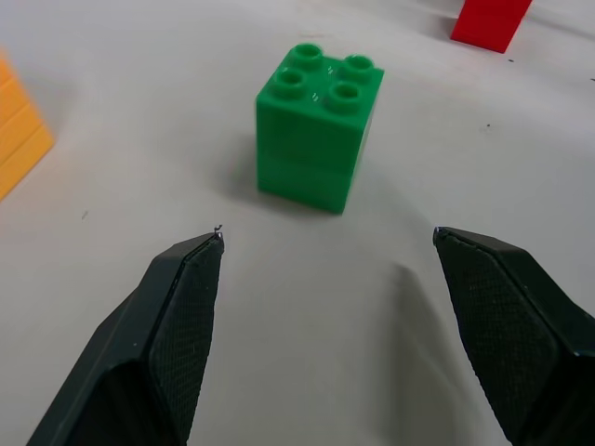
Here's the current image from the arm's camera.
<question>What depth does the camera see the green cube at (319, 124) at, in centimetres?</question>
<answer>~9.9 centimetres</answer>
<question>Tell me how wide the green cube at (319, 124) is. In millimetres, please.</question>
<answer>~31 millimetres</answer>
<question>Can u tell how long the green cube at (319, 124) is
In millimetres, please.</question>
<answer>~46 millimetres</answer>
